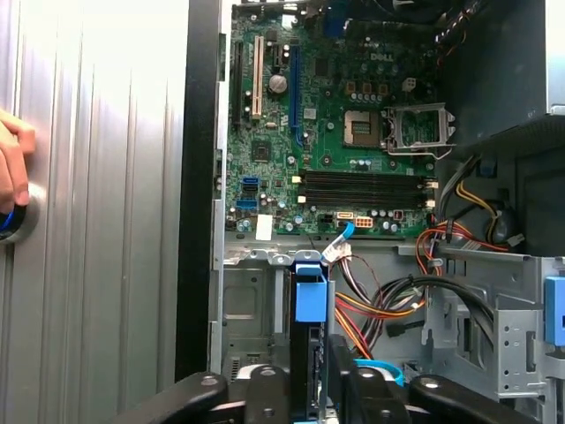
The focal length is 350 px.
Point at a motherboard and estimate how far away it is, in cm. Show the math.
Pixel: (340, 123)
Endpoints: (335, 232), (343, 36)
Size in pixels = √((343 - 335)² + (232 - 36)²) = 196 px
Physical size ≈ 22.0 cm
Depth = focal length · physical size / size in pixels = 350 · 22.0 / 196 = 39.3 cm
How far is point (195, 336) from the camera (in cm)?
20.9
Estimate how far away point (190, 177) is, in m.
0.211
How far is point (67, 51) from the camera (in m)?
0.377
